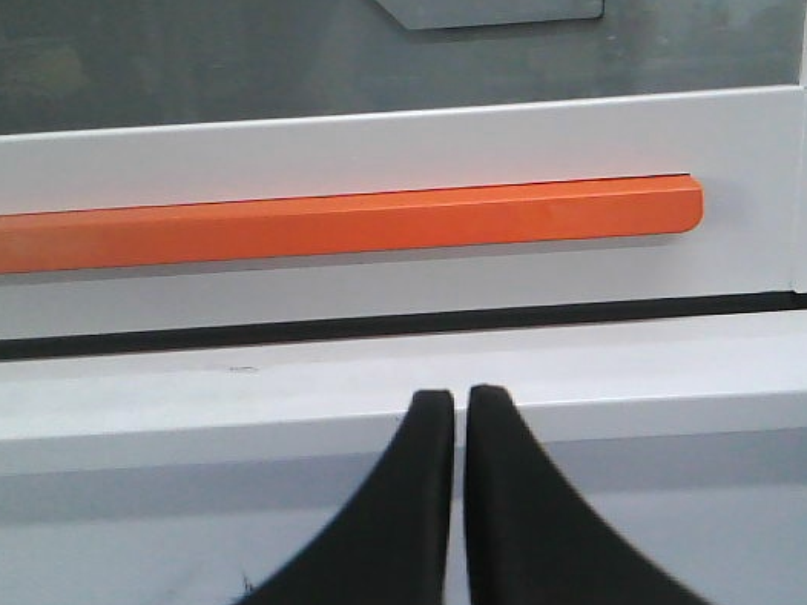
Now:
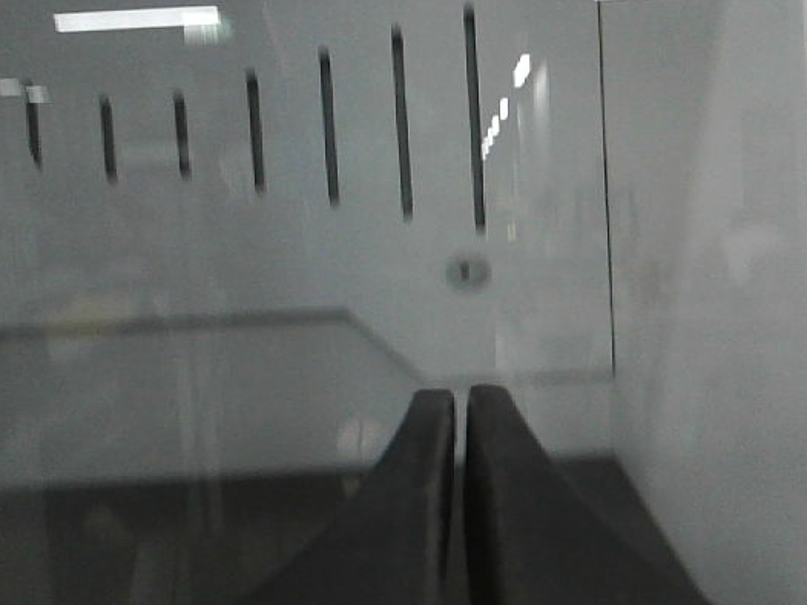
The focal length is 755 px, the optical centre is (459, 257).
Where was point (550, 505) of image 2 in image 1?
on the gripper
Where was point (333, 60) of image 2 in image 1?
out of view
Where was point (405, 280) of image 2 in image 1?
out of view
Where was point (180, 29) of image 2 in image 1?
out of view
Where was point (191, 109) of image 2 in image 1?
out of view
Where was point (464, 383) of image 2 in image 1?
[445, 28]
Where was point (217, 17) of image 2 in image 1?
out of view
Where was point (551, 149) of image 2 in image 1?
out of view
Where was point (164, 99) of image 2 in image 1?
out of view
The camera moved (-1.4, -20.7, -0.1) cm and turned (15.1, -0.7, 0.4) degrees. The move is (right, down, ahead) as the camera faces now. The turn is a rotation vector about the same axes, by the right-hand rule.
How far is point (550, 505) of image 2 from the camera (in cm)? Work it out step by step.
Same point in image 1: it moves with the camera, so can't triangulate
Estimated depth ≈ 8.4 cm
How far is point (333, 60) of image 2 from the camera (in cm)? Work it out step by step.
Same point in image 1: out of view, so can't triangulate
Estimated depth ≈ 101.1 cm
